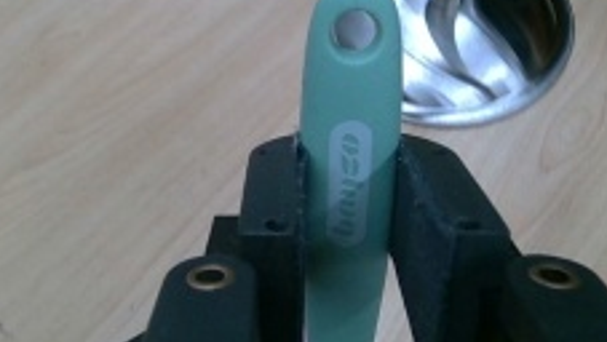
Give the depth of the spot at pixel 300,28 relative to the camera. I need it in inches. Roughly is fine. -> ~14 inches
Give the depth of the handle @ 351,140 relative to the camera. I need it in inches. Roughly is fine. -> ~4 inches
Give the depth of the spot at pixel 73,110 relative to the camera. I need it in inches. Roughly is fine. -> ~14 inches
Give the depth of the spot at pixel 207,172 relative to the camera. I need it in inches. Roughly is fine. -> ~13 inches
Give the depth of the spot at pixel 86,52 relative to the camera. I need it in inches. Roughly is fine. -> ~14 inches
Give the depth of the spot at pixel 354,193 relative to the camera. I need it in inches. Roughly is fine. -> ~4 inches
